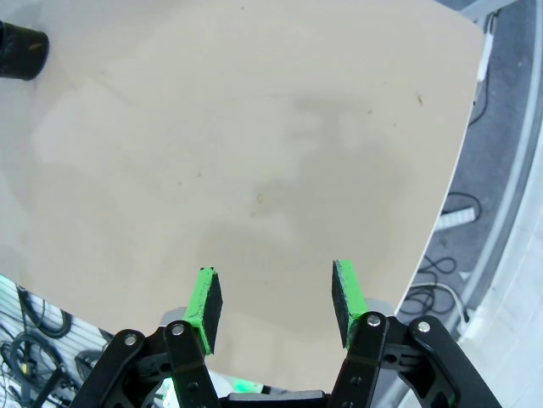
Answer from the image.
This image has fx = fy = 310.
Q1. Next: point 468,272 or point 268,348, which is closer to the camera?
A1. Looking at point 468,272 and point 268,348, the camera sits closer to point 268,348.

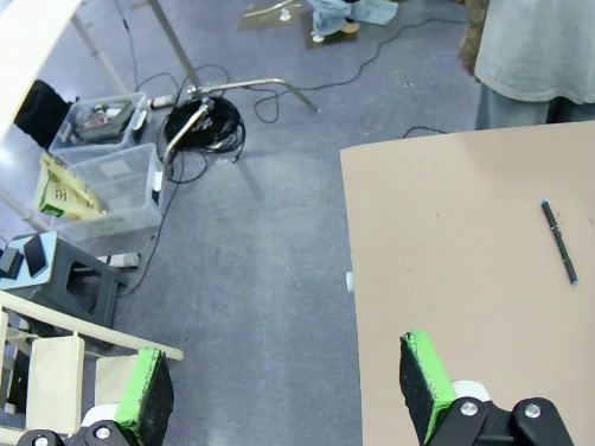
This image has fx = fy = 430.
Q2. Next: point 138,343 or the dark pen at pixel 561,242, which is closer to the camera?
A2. Looking at point 138,343 and the dark pen at pixel 561,242, the camera sits closer to the dark pen at pixel 561,242.

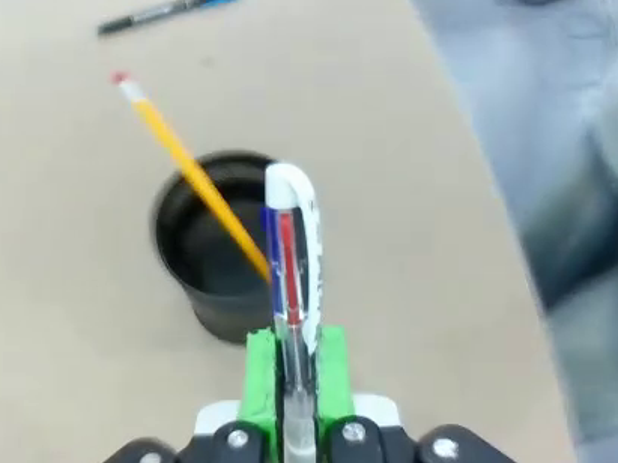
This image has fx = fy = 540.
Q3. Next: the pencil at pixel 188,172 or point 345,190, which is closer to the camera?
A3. Looking at the pencil at pixel 188,172 and point 345,190, the camera sits closer to the pencil at pixel 188,172.

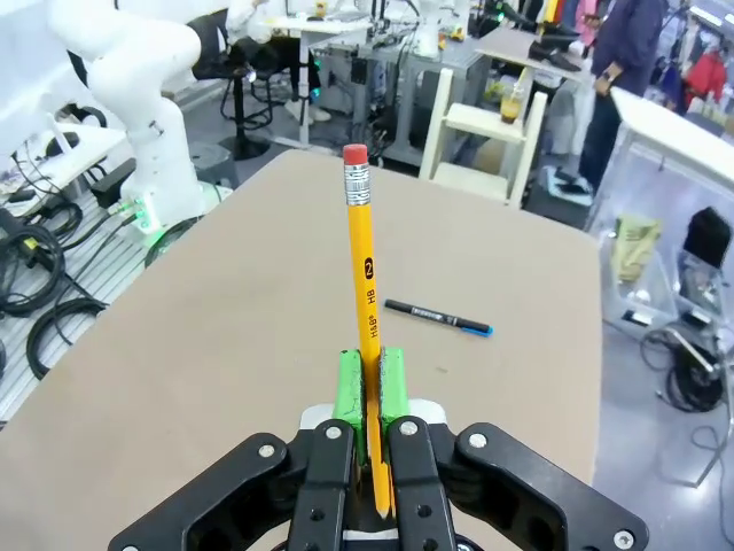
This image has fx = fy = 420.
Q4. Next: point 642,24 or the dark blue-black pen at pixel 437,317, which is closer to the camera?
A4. Looking at point 642,24 and the dark blue-black pen at pixel 437,317, the camera sits closer to the dark blue-black pen at pixel 437,317.

